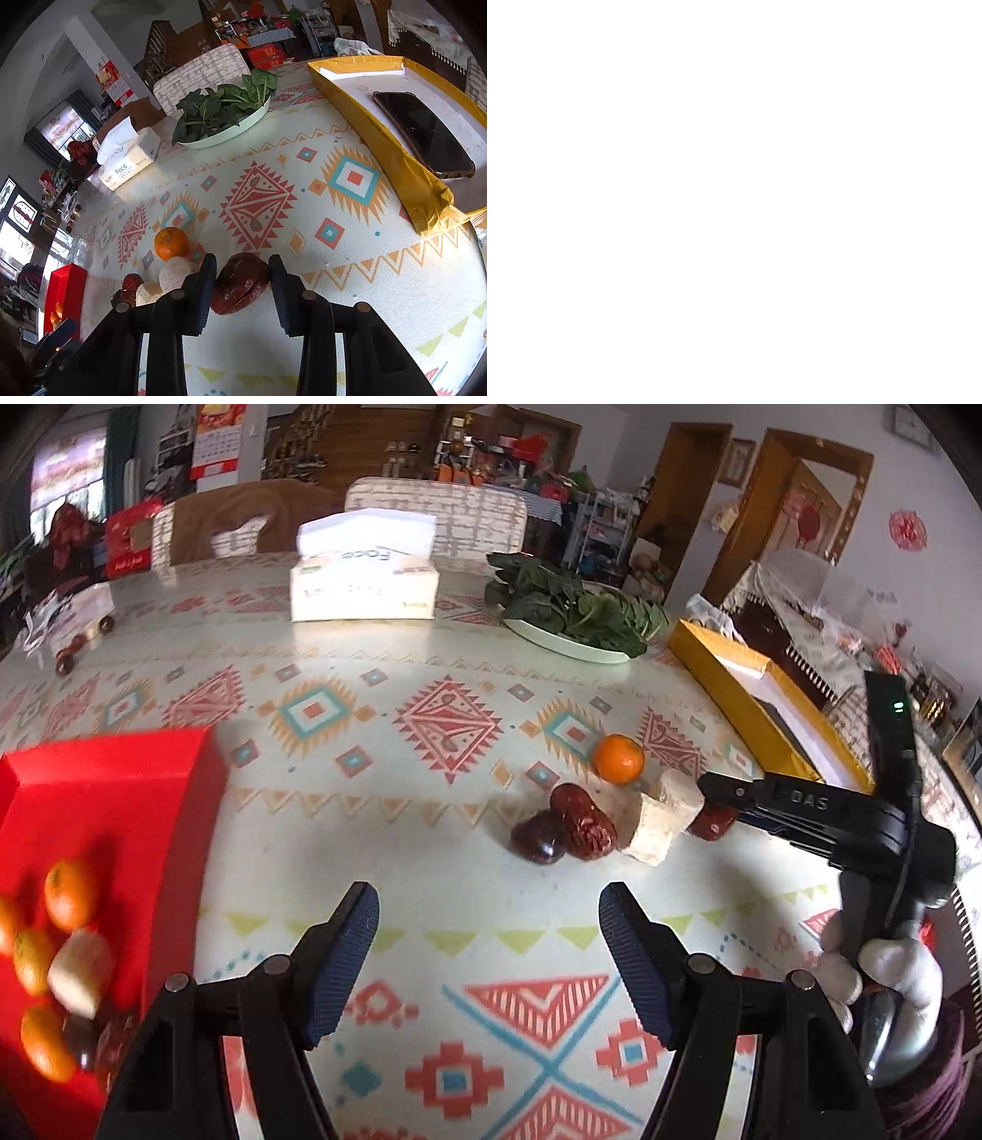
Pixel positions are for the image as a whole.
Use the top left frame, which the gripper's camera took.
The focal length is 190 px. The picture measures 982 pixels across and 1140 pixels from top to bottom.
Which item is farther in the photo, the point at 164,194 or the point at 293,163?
the point at 164,194

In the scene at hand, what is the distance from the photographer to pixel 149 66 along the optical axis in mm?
2260

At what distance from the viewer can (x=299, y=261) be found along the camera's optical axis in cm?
12.1

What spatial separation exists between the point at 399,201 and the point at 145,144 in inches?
15.19

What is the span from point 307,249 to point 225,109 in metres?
0.19

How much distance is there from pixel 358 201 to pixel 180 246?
0.490 ft

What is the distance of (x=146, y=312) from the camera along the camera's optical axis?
2.64 inches

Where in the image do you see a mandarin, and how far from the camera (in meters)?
[171, 243], 0.148 meters

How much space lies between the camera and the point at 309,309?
6.6 cm

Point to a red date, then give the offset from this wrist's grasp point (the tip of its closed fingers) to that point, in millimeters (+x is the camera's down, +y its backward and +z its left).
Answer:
(240, 283), offset (6, 27, 1)

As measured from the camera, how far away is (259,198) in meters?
0.17

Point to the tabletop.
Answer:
(349, 274)

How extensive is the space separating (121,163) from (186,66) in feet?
1.85

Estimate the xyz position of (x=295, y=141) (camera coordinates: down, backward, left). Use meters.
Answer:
(-0.076, -0.190, -0.061)

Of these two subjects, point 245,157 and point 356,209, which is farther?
point 245,157

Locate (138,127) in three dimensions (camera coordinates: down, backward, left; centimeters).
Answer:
(-38.8, -72.3, 48.2)

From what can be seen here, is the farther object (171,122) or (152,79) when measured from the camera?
(152,79)

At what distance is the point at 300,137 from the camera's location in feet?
0.63

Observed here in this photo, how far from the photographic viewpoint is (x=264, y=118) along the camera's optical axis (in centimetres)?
24.5

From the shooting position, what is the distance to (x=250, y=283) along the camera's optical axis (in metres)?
0.10
